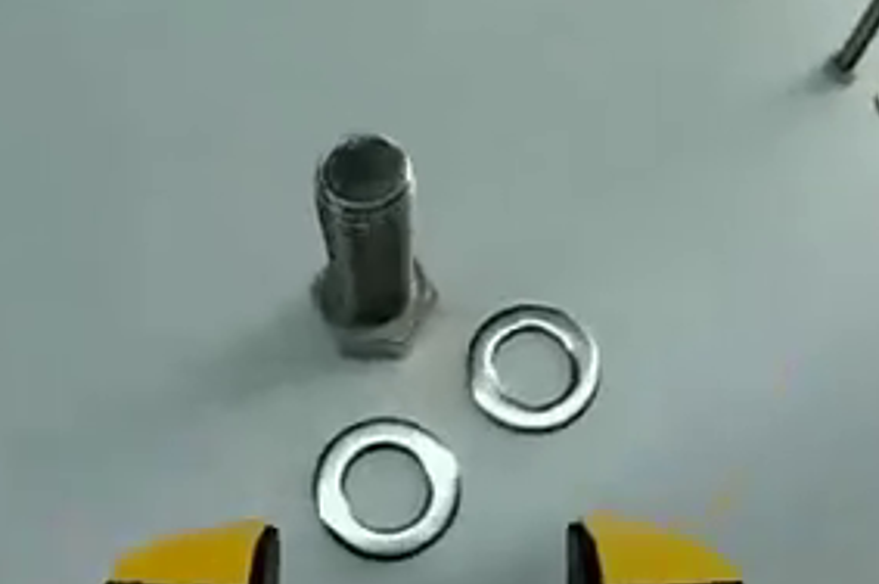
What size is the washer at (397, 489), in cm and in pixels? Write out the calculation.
True span ≈ 3.6 cm
Edge pixels: (315, 489), (458, 489)
Span in the image = 458 - 315 = 143 px
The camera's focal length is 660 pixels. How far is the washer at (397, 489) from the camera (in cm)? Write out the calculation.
Distance = focal length * true span / span in the image = 660 * 3.6 / 143 = 16.6 cm
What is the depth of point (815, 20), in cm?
24.9
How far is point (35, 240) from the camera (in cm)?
18.9
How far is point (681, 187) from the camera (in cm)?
20.2
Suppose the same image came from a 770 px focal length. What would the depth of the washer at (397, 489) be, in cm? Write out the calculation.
Distance = focal length * true span / span in the image = 770 * 3.6 / 143 = 19.4 cm
